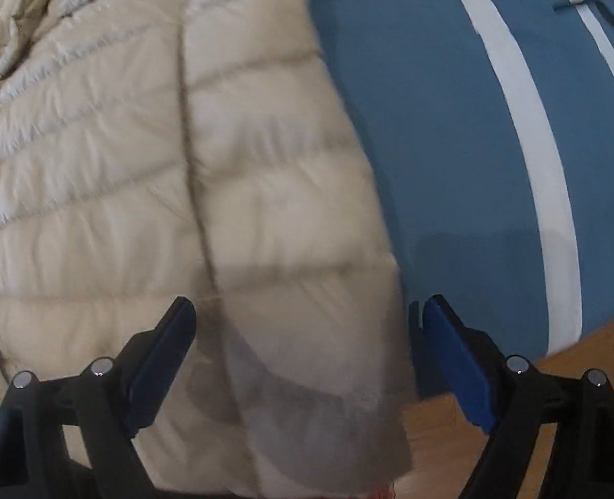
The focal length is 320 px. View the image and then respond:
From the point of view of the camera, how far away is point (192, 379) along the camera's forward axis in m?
0.120

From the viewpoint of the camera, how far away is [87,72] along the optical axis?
0.131 metres

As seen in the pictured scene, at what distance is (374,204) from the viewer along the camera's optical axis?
12.3cm

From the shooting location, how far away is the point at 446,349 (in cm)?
9.4

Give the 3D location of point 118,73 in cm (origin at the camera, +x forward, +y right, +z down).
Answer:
(12.8, -10.2, -9.1)

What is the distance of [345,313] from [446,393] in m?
0.069

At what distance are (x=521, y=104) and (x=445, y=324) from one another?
13.1 centimetres

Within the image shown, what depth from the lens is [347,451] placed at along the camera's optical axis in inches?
4.50

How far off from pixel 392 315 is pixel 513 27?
19.0cm

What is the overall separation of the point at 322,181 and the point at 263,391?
3.41 inches

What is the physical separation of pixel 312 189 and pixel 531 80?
5.82 inches

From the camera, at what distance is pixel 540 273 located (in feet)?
0.419

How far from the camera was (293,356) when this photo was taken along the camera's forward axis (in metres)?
0.116

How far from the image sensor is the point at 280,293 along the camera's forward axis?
0.118m

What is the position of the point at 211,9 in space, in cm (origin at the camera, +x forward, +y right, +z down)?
(12.7, -5.2, -12.5)

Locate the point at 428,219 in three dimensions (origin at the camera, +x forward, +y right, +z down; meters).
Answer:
(0.136, 0.055, -0.013)

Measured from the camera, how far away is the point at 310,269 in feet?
0.386

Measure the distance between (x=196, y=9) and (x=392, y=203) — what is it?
0.490 feet
